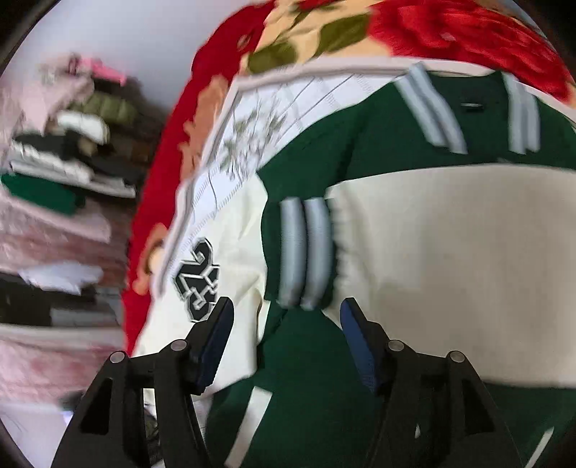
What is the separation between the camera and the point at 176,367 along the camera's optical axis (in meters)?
0.056

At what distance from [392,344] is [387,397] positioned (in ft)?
0.077

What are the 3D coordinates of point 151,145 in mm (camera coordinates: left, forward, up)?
(1135, 1398, 809)

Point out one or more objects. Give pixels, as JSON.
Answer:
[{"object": "floral blanket", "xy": [449, 28]}, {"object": "striped cuff", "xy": [304, 252]}, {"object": "varsity jacket", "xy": [378, 151]}]

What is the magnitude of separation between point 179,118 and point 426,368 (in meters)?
0.669

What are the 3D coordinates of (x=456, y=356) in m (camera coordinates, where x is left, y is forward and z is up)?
(-0.060, 0.054, -0.041)

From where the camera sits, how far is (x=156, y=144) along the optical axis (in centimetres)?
142.7

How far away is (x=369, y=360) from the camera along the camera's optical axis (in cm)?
6.6

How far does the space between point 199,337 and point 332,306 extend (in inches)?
4.54

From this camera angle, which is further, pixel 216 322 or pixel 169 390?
pixel 216 322

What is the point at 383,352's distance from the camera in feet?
0.216

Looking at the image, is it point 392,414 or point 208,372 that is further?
point 208,372

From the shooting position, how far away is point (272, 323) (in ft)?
0.611

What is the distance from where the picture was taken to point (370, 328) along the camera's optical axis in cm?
7.9

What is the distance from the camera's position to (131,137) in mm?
1225

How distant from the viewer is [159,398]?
42mm

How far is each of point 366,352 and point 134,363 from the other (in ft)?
0.283
